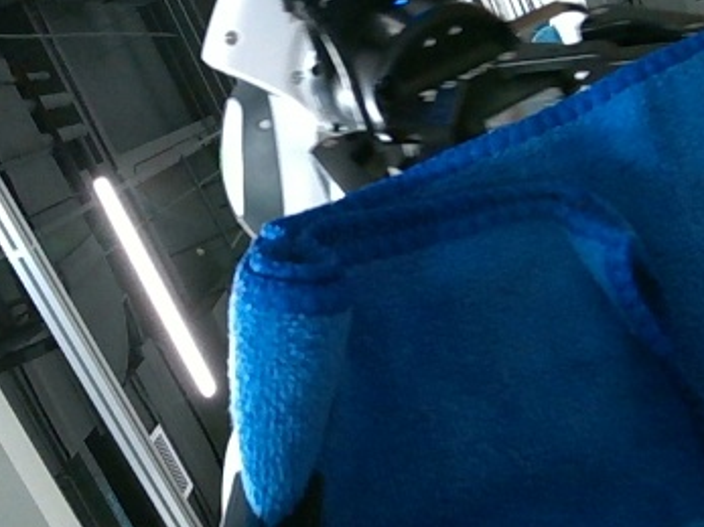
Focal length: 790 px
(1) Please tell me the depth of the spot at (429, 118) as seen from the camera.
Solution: Roughly 0.241m
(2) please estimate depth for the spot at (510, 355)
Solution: Roughly 0.159m
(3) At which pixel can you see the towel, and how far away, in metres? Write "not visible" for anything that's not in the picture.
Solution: (589, 406), 0.161m
